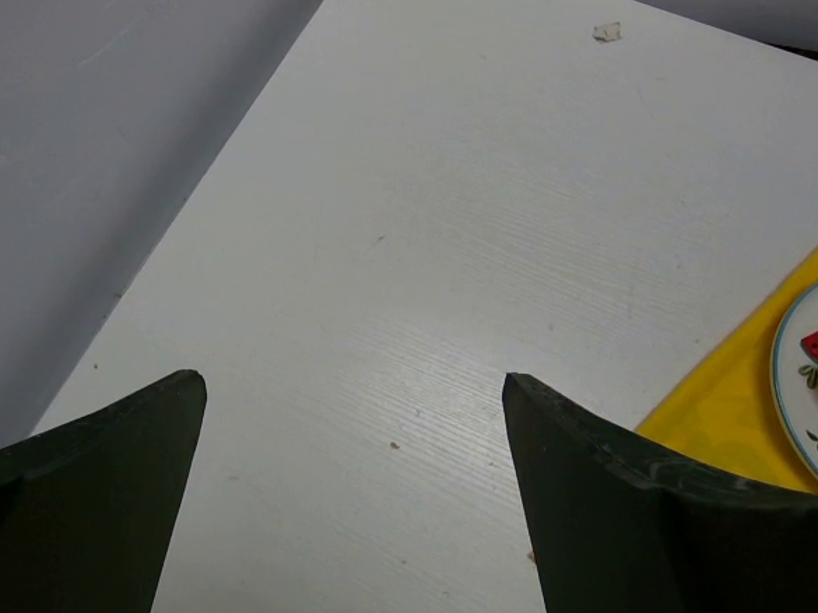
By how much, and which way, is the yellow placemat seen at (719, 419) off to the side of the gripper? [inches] 10.3 inches right
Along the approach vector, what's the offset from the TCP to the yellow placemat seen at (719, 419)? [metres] about 0.119 metres
